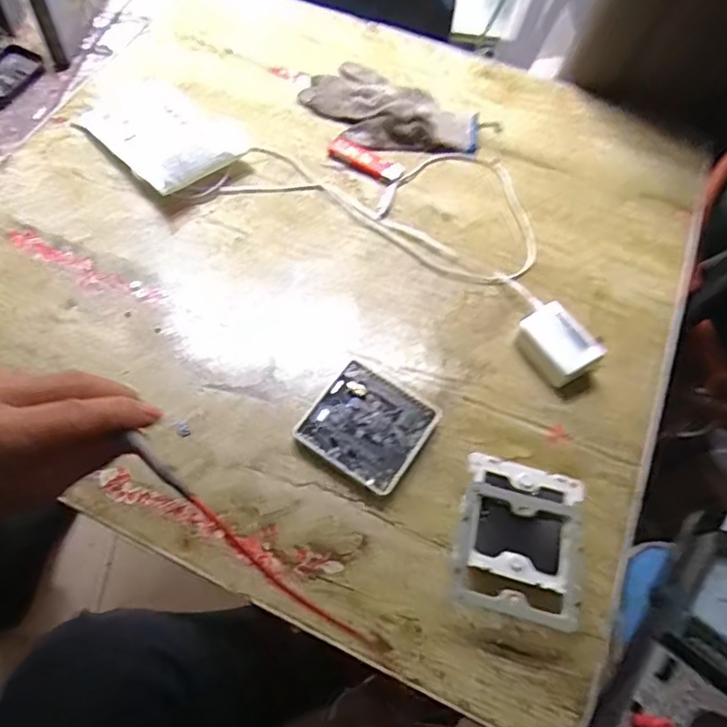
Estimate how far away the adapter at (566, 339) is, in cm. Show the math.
Opposite edges: (526, 316), (585, 375)
Actual span ≈ 7.1 cm
Apparent span = sqrt((585 - 526)^2 + (375 - 316)^2) = 83 px
Focal length ≈ 570 px
Distance = focal length * actual span / apparent span = 570 * 7.1 / 83 = 48.8 cm
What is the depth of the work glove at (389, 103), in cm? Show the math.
Opposite edges: (309, 83), (475, 151)
Actual span ≈ 19.6 cm
Apparent span = sqrt((475 - 309)^2 + (151 - 83)^2) = 179 px
Distance = focal length * actual span / apparent span = 570 * 19.6 / 179 = 62.4 cm
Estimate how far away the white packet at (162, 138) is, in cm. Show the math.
Opposite edges: (113, 89), (214, 174)
Actual span ≈ 13.4 cm
Apparent span = sqrt((214 - 113)^2 + (174 - 89)^2) = 132 px
Distance = focal length * actual span / apparent span = 570 * 13.4 / 132 = 57.9 cm
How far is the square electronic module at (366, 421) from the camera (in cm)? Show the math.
Opposite edges: (319, 396), (415, 460)
Actual span ≈ 9.2 cm
Apparent span = sqrt((415 - 319)^2 + (460 - 396)^2) = 115 px
Distance = focal length * actual span / apparent span = 570 * 9.2 / 115 = 45.6 cm
